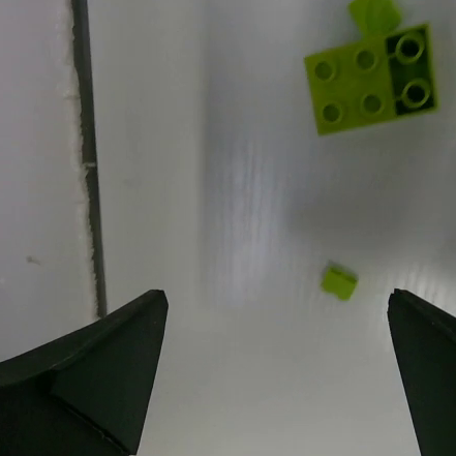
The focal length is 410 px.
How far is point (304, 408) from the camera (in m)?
0.23
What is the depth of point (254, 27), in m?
0.18
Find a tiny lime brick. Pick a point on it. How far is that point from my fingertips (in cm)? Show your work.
Where the fingertips would meet: pixel (275, 303), depth ≈ 14.9 cm
Tiny lime brick: pixel (338, 281), depth ≈ 19.4 cm
Forward = object depth − fingertip depth = 19.4 − 14.9 = 4.5 cm
Right of the fingertips ≈ 2.9 cm
Down from the fingertips ≈ -0.3 cm
Total distance = √(forward² + right² + down²) = √(4.5² + 2.9² + (-0.3)²) = 5.4 cm
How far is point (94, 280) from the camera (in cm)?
24.1
